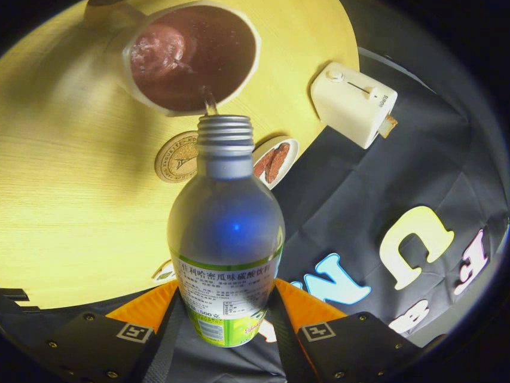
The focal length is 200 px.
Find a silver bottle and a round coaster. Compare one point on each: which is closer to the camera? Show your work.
Silver bottle: pixel (225, 218), depth ≈ 7.8 cm
Round coaster: pixel (175, 160), depth ≈ 25.5 cm
Comparison: 7.8 < 25.5
Closer: silver bottle
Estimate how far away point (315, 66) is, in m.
0.269
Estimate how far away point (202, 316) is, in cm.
10.4
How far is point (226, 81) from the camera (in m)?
0.118
